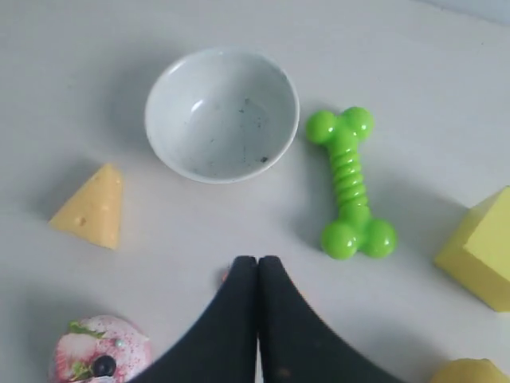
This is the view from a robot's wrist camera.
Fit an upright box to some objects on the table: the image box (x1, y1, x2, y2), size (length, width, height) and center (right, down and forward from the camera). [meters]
- yellow cheese wedge toy: [49, 164, 123, 249], [0.064, 0.049, 0.034], [-0.128, 0.014, 0.337] m
- white bowl: [145, 48, 299, 184], [0.120, 0.118, 0.058], [-0.027, -0.057, 0.344] m

